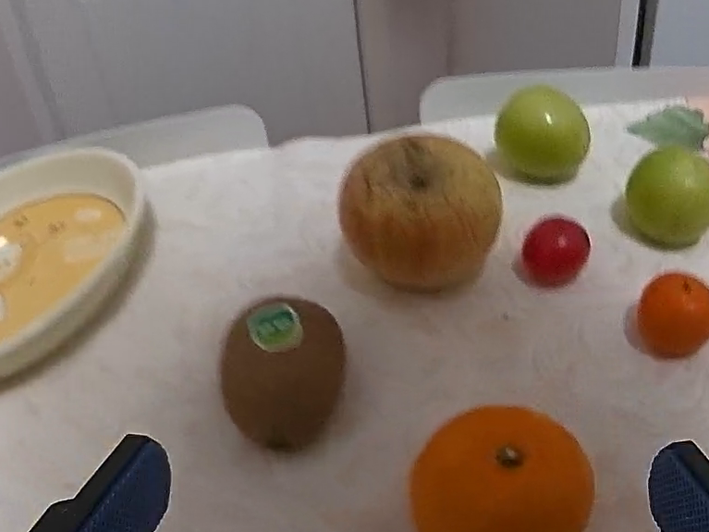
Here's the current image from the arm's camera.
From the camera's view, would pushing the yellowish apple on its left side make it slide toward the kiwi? no
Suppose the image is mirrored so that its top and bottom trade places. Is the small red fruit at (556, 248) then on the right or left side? right
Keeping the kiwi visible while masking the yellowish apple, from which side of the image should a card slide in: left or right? right
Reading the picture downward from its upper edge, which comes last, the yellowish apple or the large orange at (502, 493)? the large orange
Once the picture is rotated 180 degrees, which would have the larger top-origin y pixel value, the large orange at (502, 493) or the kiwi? the kiwi
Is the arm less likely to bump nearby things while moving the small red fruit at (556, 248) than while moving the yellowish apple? yes
